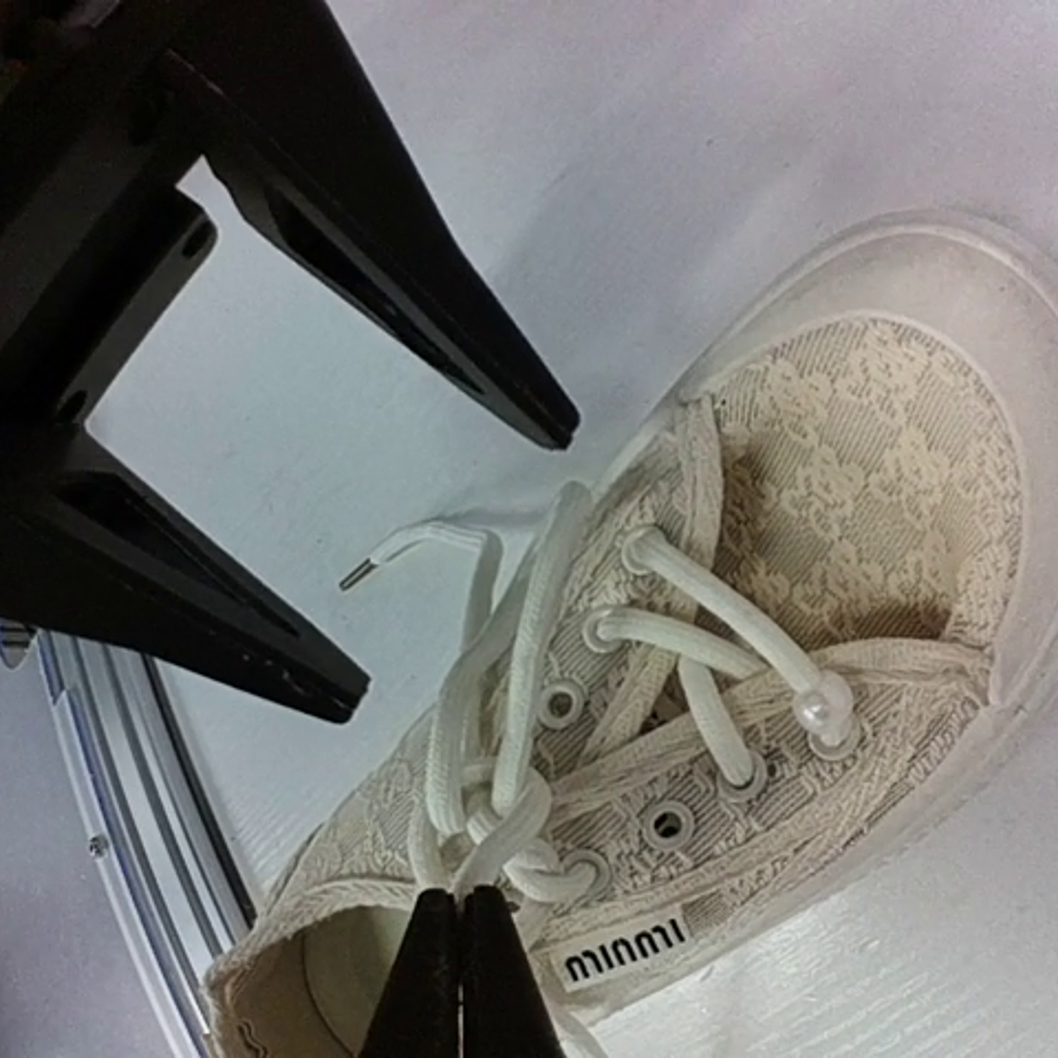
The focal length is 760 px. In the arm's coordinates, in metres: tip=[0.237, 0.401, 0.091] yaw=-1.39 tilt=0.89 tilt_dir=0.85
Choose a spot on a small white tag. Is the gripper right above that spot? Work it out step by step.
Small white tag: pixel (600, 957)
Where the gripper would land: (587, 864)
Gap right in the image: about 0.001 m
Gap up in the image: about -0.018 m
Image right, in the arm's axes = (cos(yaw), sin(yaw)) = (cos(-1.39), sin(-1.39)) = (0.180, -0.984)
Image up, in the arm's axes = (-sin(yaw), cos(yaw)) = (0.984, 0.180)
Move = gap right * image right + gap up * image up = 0.001 * (0.180, -0.984) + (-0.018) * (0.984, 0.180) = (-0.018, -0.004) m
Goal = tip + move = (0.237, 0.401) + (-0.018, -0.004) = (0.219, 0.397) m
Length of the move = sqrt((-0.018)^2 + (-0.004)^2) = 0.018 m
Lined up (within 0.02 m)? 0.018 < 0.02, so yes
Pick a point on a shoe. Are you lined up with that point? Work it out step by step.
Shoe: pixel (757, 660)
Where the gripper would land: (587, 864)
Gap right in the image: about 0.026 m
Gap up in the image: about 0.033 m
Image right, in the arm's axes = (cos(yaw), sin(yaw)) = (cos(-1.39), sin(-1.39)) = (0.180, -0.984)
Image up, in the arm's axes = (-sin(yaw), cos(yaw)) = (0.984, 0.180)
Move = gap right * image right + gap up * image up = 0.026 * (0.180, -0.984) + 0.033 * (0.984, 0.180) = (0.037, -0.020) m
Goal = tip + move = (0.237, 0.401) + (0.037, -0.020) = (0.274, 0.381) m
Length of the move = sqrt(0.037^2 + (-0.020)^2) = 0.042 m
Lined up (within 0.02 m)? 0.042 >= 0.02, so no
